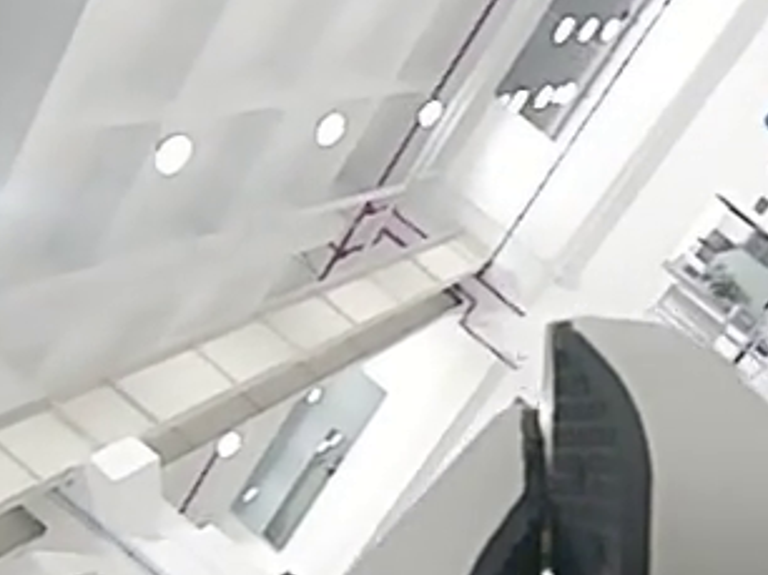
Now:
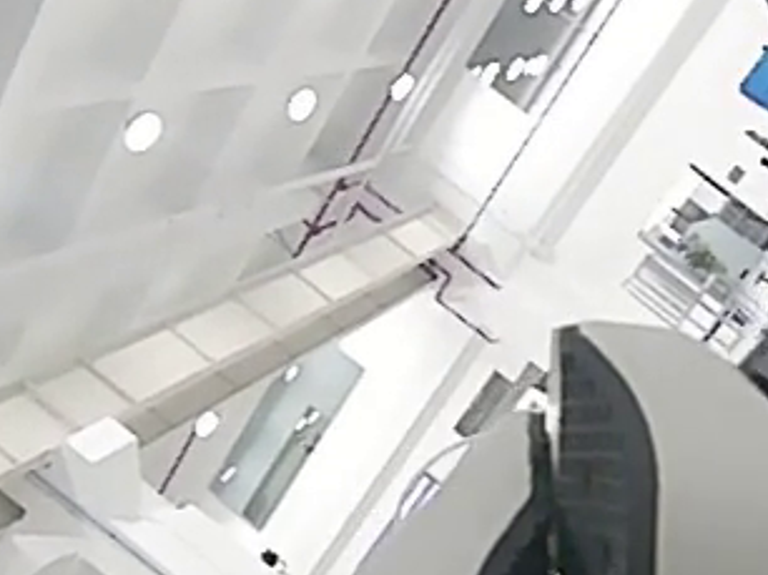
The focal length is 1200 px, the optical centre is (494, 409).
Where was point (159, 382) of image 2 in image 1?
[183, 402]
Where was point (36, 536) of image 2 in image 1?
[56, 552]
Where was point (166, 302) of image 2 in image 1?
[192, 324]
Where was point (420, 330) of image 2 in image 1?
[444, 355]
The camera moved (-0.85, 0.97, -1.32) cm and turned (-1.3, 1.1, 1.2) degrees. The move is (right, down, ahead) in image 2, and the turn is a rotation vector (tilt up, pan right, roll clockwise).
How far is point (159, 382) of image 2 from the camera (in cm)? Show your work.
Match in image 1: (183, 402)
Lens distortion: small
Corrected for the turn = (183, 402) rotated by (1.3, -1.1, -1.2) degrees = (158, 381)
Parallax in x = 158 - 159 = -1 px, too small to triangulate
Estimated depth ~ 617.4 cm
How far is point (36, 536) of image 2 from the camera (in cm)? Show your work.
Match in image 1: (56, 552)
Lens distortion: too large to triangulate
Estimated depth ~ 572.6 cm
